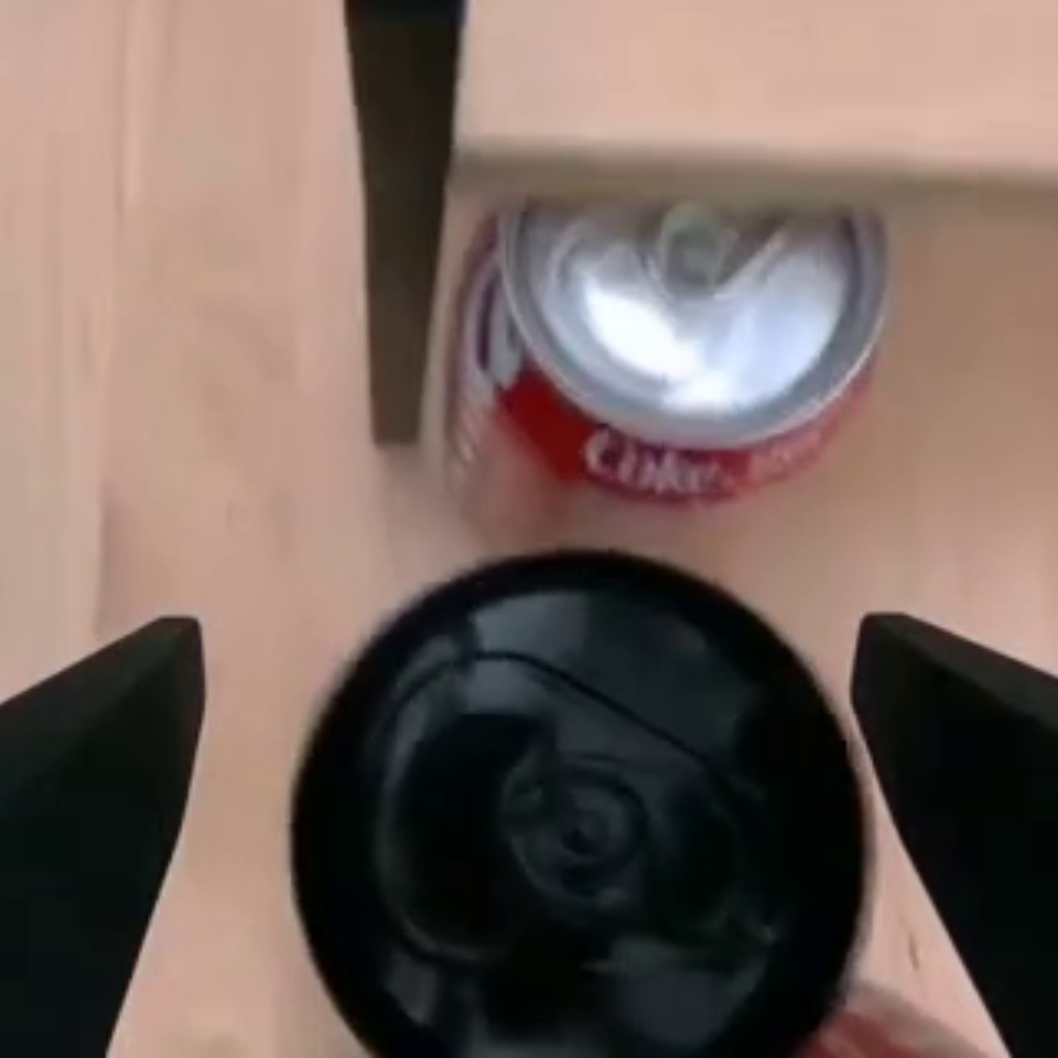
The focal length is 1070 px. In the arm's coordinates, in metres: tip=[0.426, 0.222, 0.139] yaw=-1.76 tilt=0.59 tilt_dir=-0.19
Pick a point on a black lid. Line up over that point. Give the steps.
Black lid: at (576, 824)
Going straight down, the gripper lands at: (542, 649)
Gap right in the picture ≈ 0.003 m
Gap up in the picture ≈ -0.016 m
Picture right, in the arm's axes = (cos(yaw), sin(yaw)) = (cos(-1.76), sin(-1.76)) = (-0.188, -0.982)
Picture up, in the arm's axes = (-sin(yaw), cos(yaw)) = (0.982, -0.188)
Move = gap right × picture right + gap up × picture up = 0.003 × (-0.188, -0.982) + (-0.016) × (0.982, -0.188) = (-0.016, 0.000) m
Goal = tip + move = (0.426, 0.222) + (-0.016, 0.000) = (0.410, 0.222) m
Length of the move = √((-0.016)² + 0.000²) = 0.016 m
Already lined up (within 0.02 m)? 0.016 < 0.02, so yes
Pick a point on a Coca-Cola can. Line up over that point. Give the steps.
Coca-Cola can: at (672, 325)
Going straight down, the gripper lands at: (542, 649)
Gap right in the picture ≈ 0.022 m
Gap up in the picture ≈ 0.046 m
Picture right, in the arm's axes = (cos(yaw), sin(yaw)) = (cos(-1.76), sin(-1.76)) = (-0.188, -0.982)
Picture up, in the arm's axes = (-sin(yaw), cos(yaw)) = (0.982, -0.188)
Move = gap right × picture right + gap up × picture up = 0.022 × (-0.188, -0.982) + 0.046 × (0.982, -0.188) = (0.041, -0.030) m
Goal = tip + move = (0.426, 0.222) + (0.041, -0.030) = (0.467, 0.192) m
Length of the move = √(0.041² + (-0.030)²) = 0.051 m
Already lined up (within 0.02 m)? 0.051 ≥ 0.02, so no
